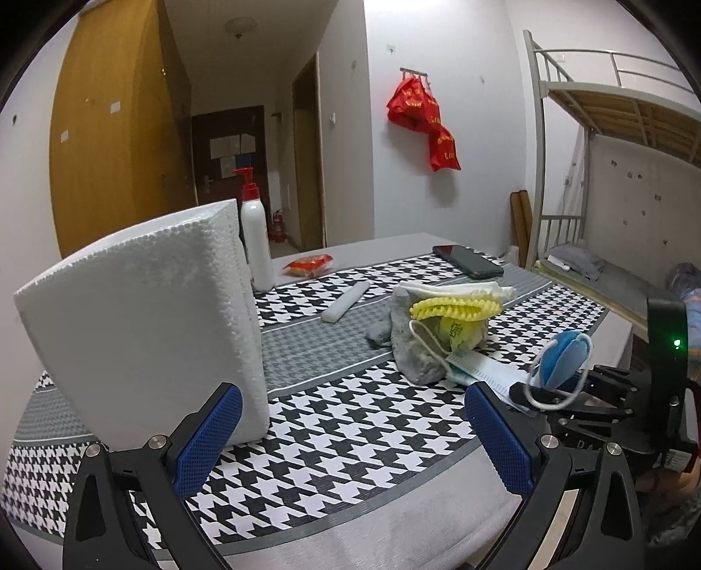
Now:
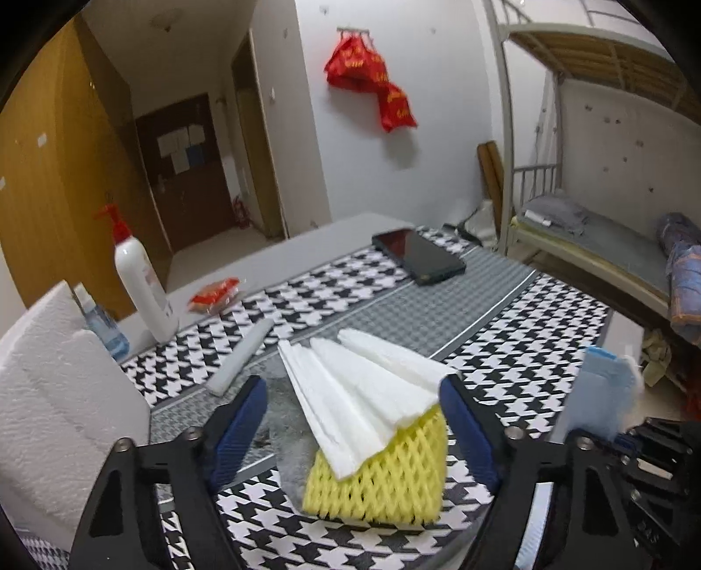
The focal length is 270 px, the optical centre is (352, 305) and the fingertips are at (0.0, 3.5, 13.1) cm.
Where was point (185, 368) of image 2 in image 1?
[292, 307]
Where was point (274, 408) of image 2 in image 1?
[396, 318]
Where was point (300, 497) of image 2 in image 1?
[416, 372]
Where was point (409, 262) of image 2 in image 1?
[463, 264]
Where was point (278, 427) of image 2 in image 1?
[397, 330]
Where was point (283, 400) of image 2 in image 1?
[402, 313]
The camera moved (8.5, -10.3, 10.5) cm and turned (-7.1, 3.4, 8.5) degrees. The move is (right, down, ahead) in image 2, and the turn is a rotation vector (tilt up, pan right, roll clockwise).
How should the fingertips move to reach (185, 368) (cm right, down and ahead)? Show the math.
Match in image 1: (292, 307)
Lens distortion: too large to triangulate
Depth ≈ 26.3 cm
Right of the camera ≈ -19.2 cm
Down from the camera ≈ 7.3 cm
Offset = (right, down, depth) − fingertips = (-19.2, 7.3, 26.3) − (0.0, 3.5, 13.1) = (-19.2, 3.8, 13.2) cm
Between the fingers? no
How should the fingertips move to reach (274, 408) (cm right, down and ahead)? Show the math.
Match in image 1: (396, 318)
Lens distortion: small
With the camera's turn undone = (396, 318) rotated by (7.1, -3.4, -8.5) degrees = (379, 279)
Disparity in y = 279 − 408 = -129 px
Pixels from centre = 279 − 305 = -26 px
Depth = (focal length × move down − pixels from centre × move ahead) ÷ disparity = (270 × (-10.3) − (-26) × 10.5) ÷ (-129) = (-2781 − (-273)) ÷ (-129) = -2508 ÷ (-129) = 19.4 cm
Right of the camera ≈ -6.1 cm
Down from the camera ≈ 8.1 cm
Offset = (right, down, depth) − fingertips = (-6.1, 8.1, 19.4) − (0.0, 3.5, 13.1) = (-6.1, 4.6, 6.3) cm
Between the fingers? no
